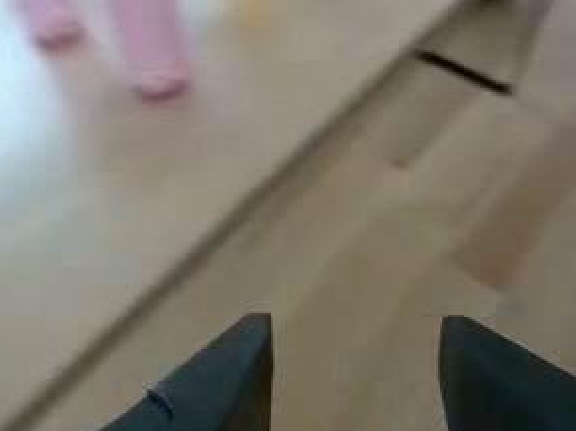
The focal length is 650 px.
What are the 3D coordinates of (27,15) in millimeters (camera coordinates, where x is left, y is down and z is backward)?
(105, -81, -266)

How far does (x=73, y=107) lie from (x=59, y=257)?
7.1 centimetres

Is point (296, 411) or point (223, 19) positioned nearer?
point (223, 19)

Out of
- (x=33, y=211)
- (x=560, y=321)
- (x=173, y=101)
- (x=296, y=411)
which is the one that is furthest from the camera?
(x=560, y=321)

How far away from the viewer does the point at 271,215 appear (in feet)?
1.32

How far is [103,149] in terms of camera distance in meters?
0.24

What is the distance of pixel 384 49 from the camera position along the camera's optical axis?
26.8 cm

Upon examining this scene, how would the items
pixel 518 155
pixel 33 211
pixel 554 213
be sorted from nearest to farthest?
pixel 33 211 → pixel 554 213 → pixel 518 155

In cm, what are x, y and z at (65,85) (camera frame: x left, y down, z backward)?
(8.7, -5.1, -25.9)

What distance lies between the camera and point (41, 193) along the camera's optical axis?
22.3cm

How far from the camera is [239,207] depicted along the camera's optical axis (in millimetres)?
218

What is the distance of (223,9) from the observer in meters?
0.29

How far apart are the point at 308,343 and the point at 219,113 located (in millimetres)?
152

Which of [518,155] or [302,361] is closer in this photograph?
[302,361]

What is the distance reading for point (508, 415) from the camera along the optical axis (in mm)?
78

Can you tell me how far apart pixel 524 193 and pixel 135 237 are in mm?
282

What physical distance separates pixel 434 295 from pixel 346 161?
0.11m

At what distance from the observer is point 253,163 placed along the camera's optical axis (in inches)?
9.03

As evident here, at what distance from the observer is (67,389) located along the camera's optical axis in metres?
0.18

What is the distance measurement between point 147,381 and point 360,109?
182 millimetres

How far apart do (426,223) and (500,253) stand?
0.155ft

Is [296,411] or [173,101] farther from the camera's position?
[296,411]

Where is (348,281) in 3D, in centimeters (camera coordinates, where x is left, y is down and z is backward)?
(-3.5, 3.8, -37.1)
